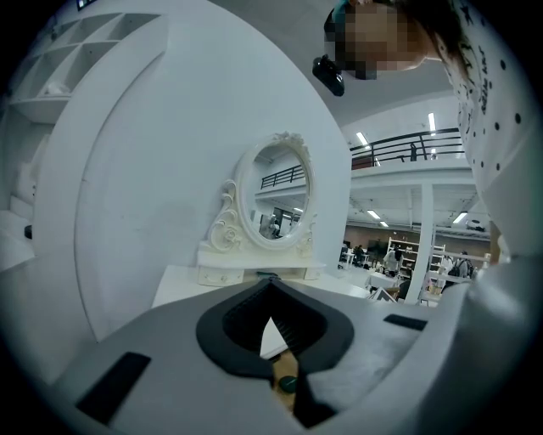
Query: Would you say point (x=179, y=209) sits under 90 centimeters away from the camera?
Result: yep
Query: For this image, determine the depth of point (x=377, y=246). Answer in a sentence.
Result: The depth of point (x=377, y=246) is 512.9 centimeters.
Query: how far is point (x=377, y=246) from point (x=176, y=205) in real life
Answer in a sentence.
Result: Measured point to point, point (x=176, y=205) and point (x=377, y=246) are 743.0 centimeters apart.
